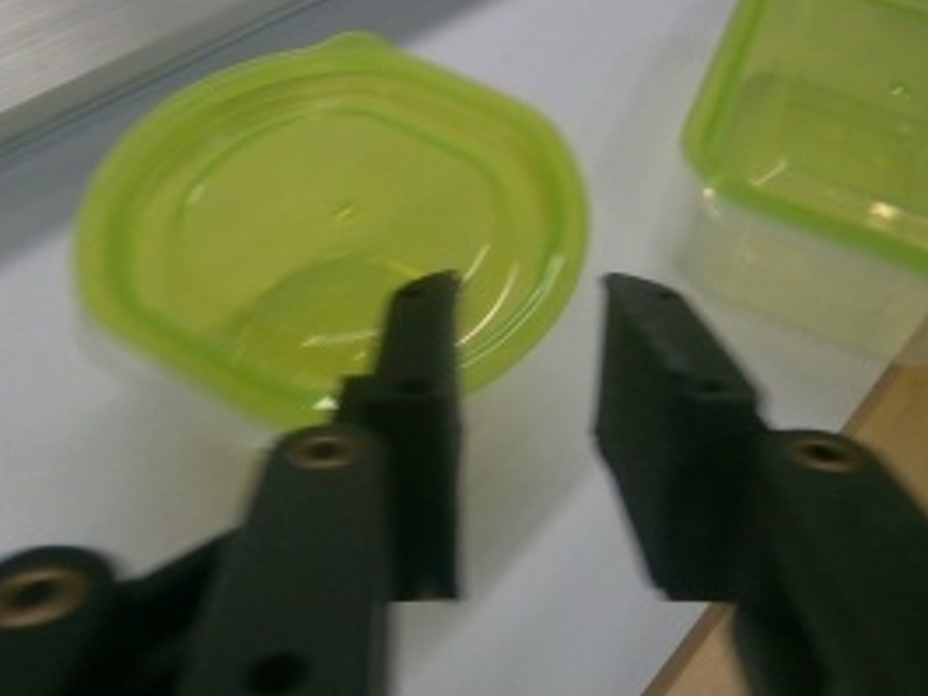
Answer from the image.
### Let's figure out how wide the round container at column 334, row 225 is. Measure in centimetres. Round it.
Somewhere near 10 centimetres.

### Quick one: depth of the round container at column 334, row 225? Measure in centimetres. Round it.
19 centimetres.

